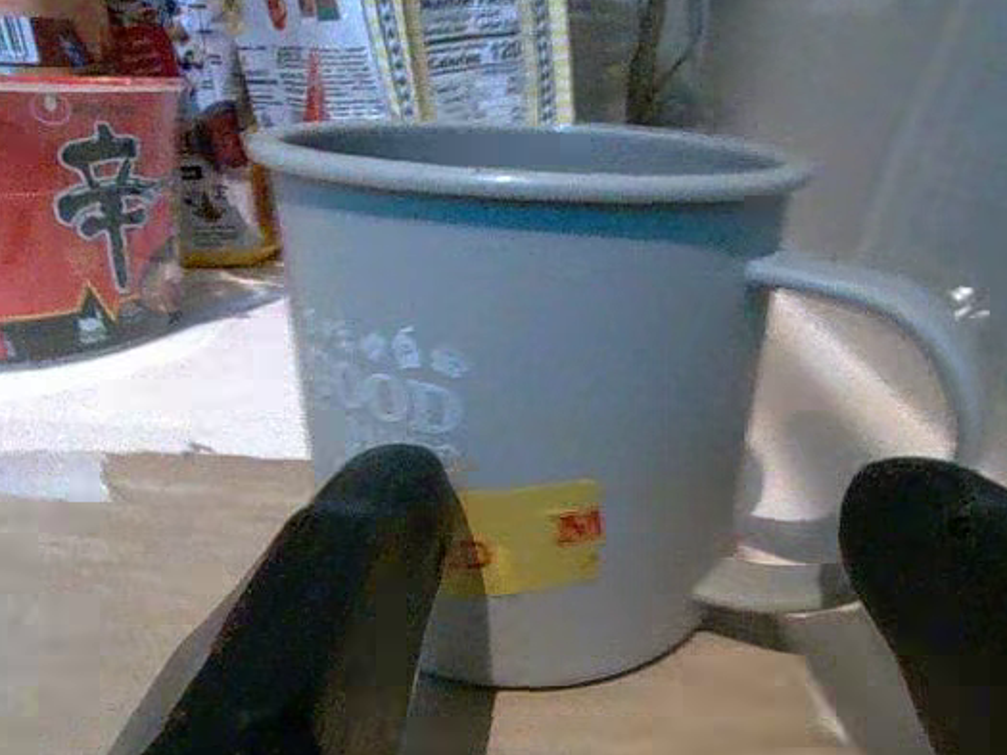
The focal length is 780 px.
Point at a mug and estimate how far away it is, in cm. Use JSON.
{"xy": [536, 384], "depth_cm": 9.6}
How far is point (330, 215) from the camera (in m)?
0.09
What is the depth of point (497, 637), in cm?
11.6
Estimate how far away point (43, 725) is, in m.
0.11
